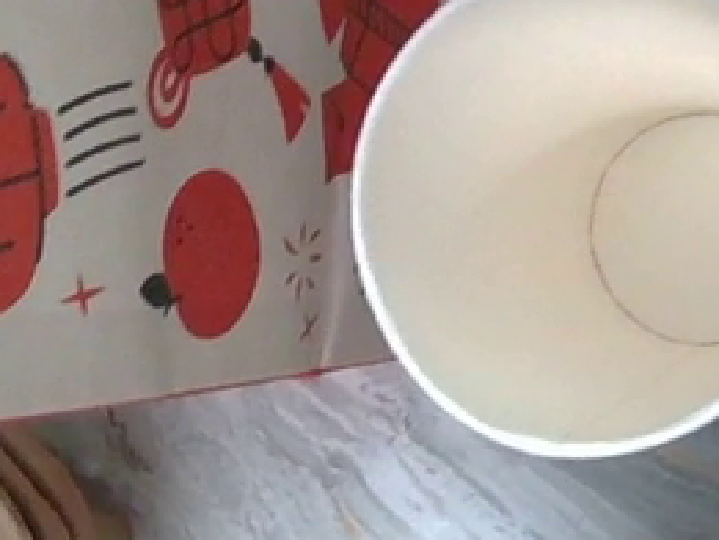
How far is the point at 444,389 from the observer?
19.7cm

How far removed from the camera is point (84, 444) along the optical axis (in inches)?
16.26

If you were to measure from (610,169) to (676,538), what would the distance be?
0.105 m

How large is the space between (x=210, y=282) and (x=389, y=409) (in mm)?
115

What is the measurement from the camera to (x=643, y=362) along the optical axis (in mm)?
258

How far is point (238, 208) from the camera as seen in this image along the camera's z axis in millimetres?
254

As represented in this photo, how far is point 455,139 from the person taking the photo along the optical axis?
0.729 feet

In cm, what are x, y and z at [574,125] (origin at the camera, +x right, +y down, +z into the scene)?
(5.2, -3.5, 25.5)

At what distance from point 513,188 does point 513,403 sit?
6.4cm

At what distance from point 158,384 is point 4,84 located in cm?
7.6

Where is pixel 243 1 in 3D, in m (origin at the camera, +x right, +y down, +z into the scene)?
(-0.026, -0.061, 0.245)

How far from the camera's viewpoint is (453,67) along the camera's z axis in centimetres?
20.8

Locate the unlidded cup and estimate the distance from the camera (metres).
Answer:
(593, 202), 0.288 metres

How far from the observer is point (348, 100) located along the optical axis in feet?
0.959

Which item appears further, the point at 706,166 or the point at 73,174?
the point at 706,166

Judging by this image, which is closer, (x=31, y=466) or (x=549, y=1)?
(x=549, y=1)

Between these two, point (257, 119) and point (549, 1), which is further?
point (257, 119)

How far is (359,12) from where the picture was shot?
0.963 ft
